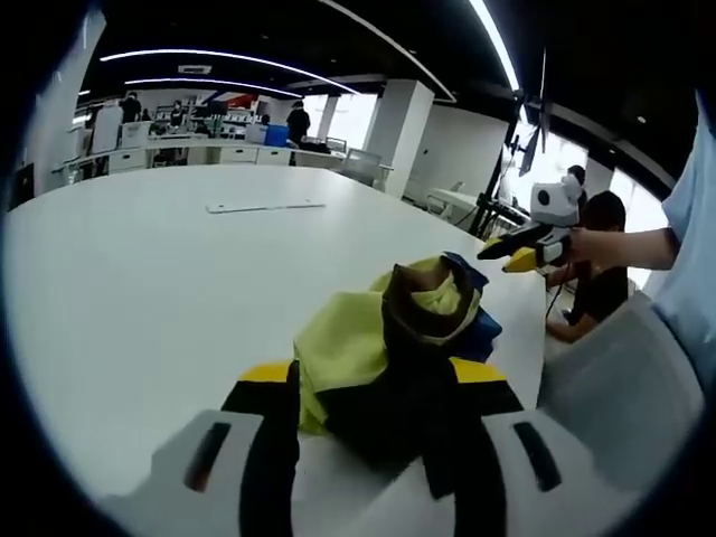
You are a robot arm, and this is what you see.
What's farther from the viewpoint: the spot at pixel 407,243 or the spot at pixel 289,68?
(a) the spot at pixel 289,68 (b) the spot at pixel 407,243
a
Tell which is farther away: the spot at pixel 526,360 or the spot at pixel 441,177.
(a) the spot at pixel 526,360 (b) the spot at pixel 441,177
b
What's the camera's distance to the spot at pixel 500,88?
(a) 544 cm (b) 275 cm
b
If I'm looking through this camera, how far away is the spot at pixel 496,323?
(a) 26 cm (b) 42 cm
a
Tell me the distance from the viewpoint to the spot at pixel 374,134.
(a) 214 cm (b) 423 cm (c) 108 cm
b
